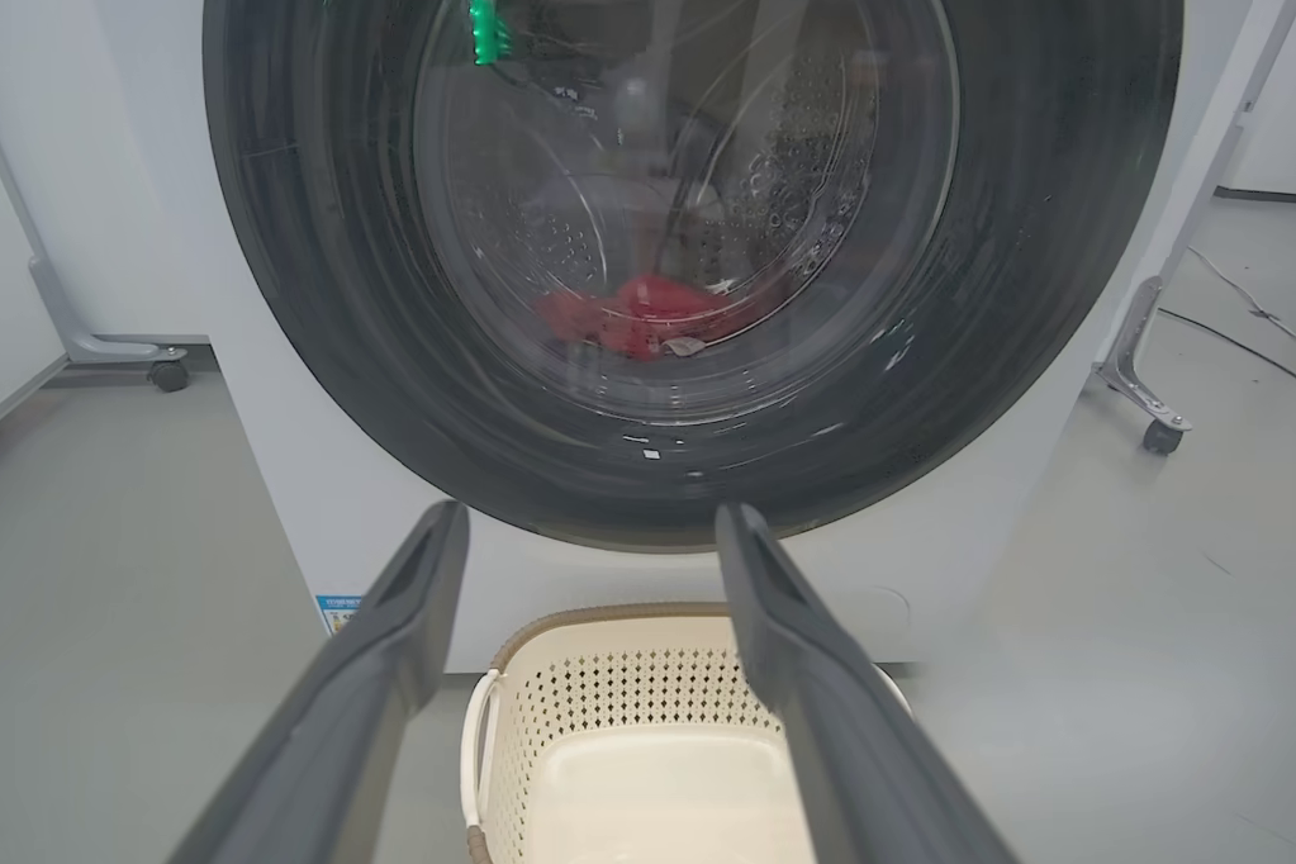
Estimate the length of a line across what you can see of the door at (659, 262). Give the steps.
True size ≈ 45.6 cm
Opposite edges: (248, 262), (1115, 262)
Size in pixels = 1115 − 248 = 867 px
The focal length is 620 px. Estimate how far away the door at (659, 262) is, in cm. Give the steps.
Distance from the camera = focal length × true size ÷ size in pixels = 620 × 45.6 ÷ 867 = 32.6 cm
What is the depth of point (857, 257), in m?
0.39
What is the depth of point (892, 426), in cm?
38.2
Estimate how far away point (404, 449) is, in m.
0.40
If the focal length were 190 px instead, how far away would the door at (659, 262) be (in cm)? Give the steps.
Distance from the camera = focal length × true size ÷ size in pixels = 190 × 45.6 ÷ 867 = 10.0 cm
